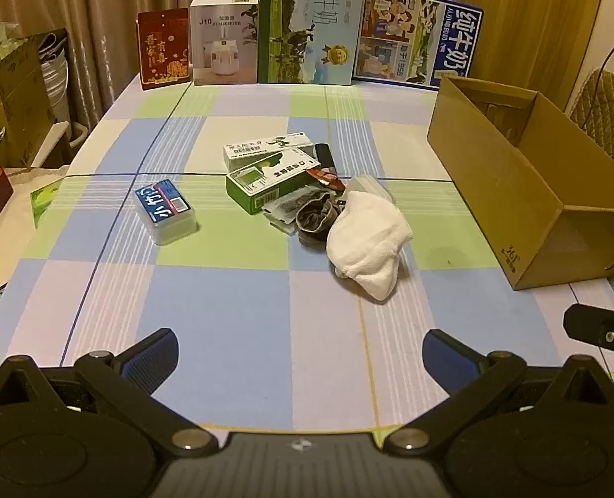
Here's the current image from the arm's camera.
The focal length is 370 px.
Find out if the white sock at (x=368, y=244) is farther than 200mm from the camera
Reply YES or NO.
YES

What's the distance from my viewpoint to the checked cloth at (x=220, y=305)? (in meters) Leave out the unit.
0.363

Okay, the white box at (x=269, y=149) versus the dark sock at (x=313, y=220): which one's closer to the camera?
dark sock

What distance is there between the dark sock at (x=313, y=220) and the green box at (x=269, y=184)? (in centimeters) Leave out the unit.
8.2

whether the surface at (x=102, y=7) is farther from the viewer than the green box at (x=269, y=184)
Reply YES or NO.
YES

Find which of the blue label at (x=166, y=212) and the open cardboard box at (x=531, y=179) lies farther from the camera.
blue label

